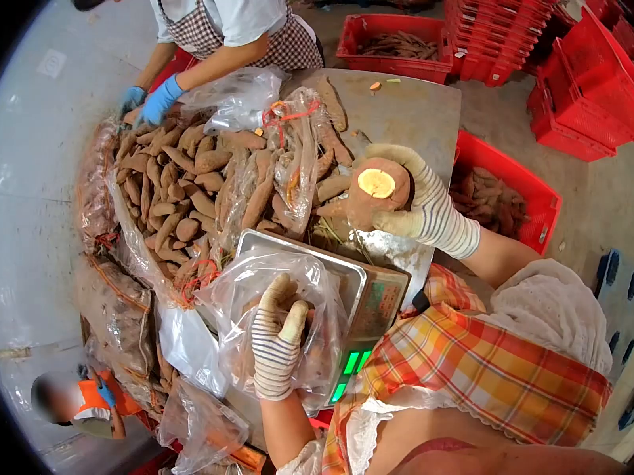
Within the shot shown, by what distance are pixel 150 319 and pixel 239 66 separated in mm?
878

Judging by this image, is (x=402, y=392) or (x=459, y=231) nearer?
(x=402, y=392)

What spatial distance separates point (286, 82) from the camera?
57.8 centimetres

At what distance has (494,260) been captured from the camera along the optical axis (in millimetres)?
239

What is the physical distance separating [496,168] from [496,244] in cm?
93.0

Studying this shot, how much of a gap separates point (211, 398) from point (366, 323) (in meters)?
0.576

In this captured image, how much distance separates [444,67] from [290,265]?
1.215 metres

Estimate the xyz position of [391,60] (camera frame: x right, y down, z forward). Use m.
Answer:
(0.363, -0.917, 0.965)

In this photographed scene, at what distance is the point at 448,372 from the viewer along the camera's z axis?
6.85 inches

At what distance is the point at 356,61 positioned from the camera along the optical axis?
1.044 m

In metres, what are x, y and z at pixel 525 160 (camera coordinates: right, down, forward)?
(1.230, -0.467, 1.001)

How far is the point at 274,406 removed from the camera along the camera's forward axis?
0.266 m

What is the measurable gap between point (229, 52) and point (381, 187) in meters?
0.450

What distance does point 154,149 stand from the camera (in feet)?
1.901

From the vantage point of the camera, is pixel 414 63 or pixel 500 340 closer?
pixel 500 340

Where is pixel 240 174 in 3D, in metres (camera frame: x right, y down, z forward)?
(-0.186, -0.150, 0.552)

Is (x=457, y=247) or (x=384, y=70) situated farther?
(x=384, y=70)

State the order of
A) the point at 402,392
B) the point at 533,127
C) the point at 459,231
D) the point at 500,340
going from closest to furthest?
the point at 500,340 < the point at 402,392 < the point at 459,231 < the point at 533,127

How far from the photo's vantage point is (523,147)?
993 millimetres

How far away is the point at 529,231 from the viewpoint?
82.8 centimetres

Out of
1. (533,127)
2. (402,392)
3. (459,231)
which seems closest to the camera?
(402,392)

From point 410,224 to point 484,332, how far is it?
126mm

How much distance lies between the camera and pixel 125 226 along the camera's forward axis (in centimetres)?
61.7
